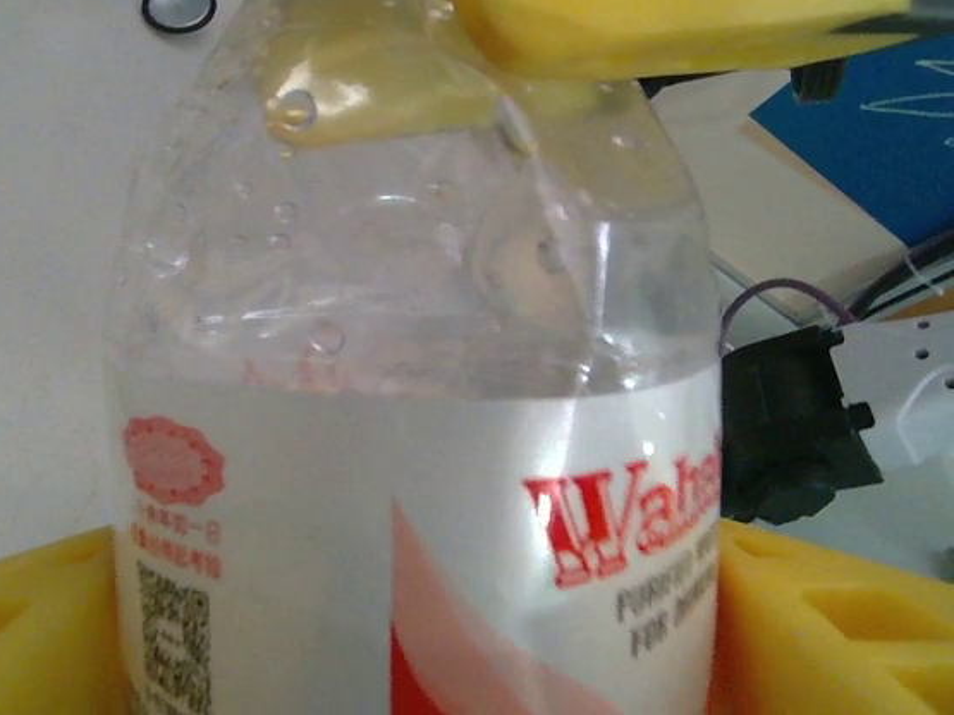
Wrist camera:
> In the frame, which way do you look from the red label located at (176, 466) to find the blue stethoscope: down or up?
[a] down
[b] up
[b]
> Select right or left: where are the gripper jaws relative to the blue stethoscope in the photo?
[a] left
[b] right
[b]
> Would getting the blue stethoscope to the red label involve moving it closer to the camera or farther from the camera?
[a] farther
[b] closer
[b]
